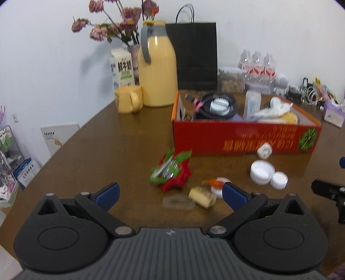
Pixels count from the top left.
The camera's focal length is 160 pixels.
From the camera's viewpoint, the farther of the yellow thermos seen at (156, 65) and the red cardboard box seen at (244, 138) is the yellow thermos.
Judging by eye, the spot at (209, 74) is 60.0 centimeters from the camera.
The cork seen at (201, 197) appears at a camera distance of 18.7 centimeters.
From where the picture was taken, the spot at (73, 205) is about 7.9 centimeters away.
